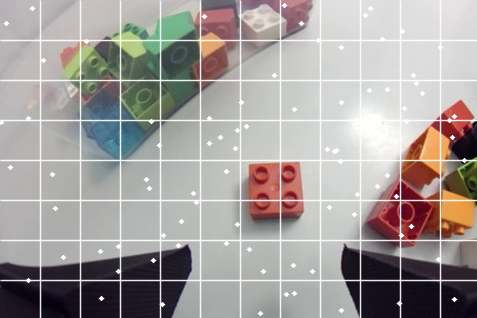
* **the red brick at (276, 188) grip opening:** 3.2 cm
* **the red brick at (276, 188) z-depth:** 15.4 cm
